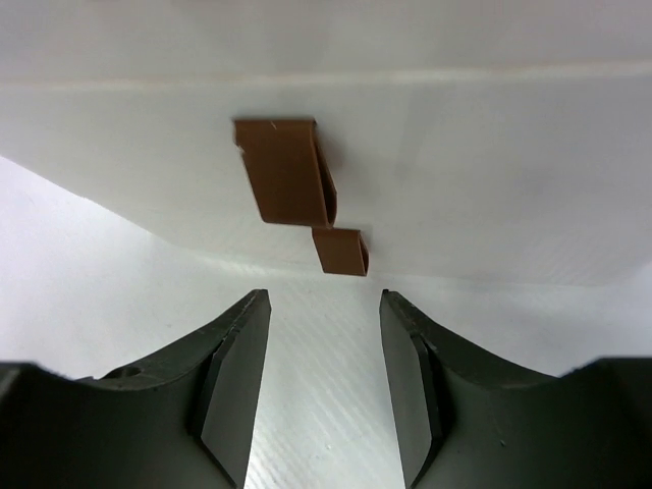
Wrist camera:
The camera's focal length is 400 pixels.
[request] Say the depth of the surface at (595, 230). A rough figure will do.
[reply] Approximately 126 mm.
[request] Compute the depth of the surface at (347, 337) in camera coordinates. A rough figure will do.
[reply] Approximately 212 mm.
[request] Farther one, the surface at (358, 263) or the surface at (255, 348)?
[reply] The surface at (358, 263).
